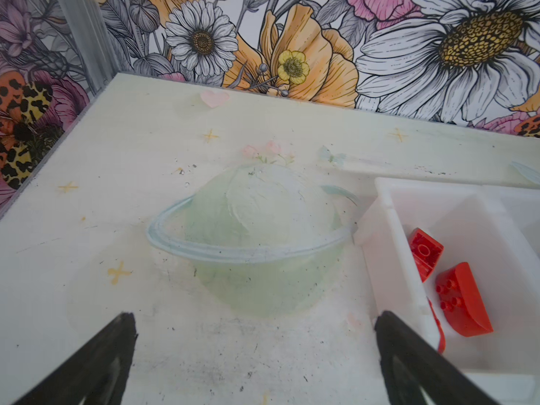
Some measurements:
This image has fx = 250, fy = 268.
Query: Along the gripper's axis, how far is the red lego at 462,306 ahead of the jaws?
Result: Approx. 0.10 metres.
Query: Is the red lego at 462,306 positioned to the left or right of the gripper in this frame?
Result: Right.
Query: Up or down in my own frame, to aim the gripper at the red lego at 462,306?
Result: Down.
